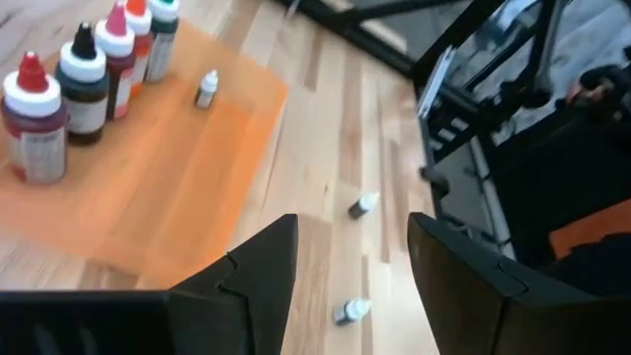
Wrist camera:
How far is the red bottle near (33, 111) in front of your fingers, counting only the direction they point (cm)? 12 centimeters.
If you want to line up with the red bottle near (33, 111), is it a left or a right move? Left.
